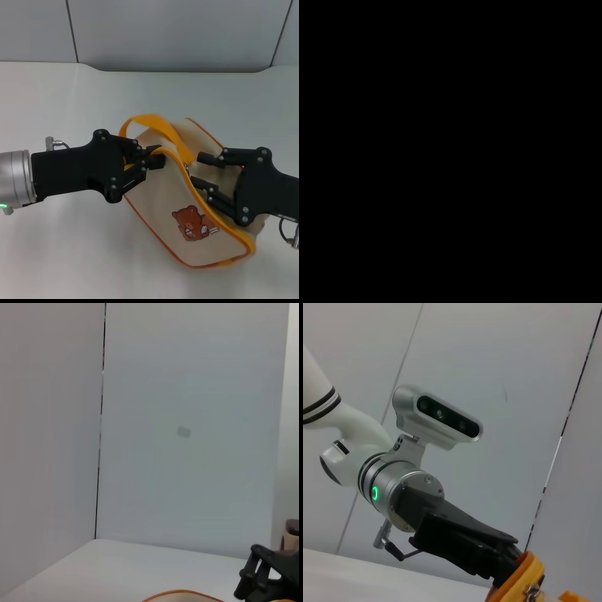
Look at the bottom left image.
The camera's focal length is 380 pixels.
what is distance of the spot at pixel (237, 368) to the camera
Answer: Approximately 83.2 centimetres
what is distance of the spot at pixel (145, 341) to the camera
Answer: Approximately 89.0 centimetres
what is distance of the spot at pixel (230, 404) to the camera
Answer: Approximately 84.0 centimetres
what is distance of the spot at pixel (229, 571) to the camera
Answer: Approximately 75.5 centimetres
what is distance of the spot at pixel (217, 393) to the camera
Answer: Approximately 84.6 centimetres
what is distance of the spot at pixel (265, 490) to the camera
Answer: Approximately 82.8 centimetres
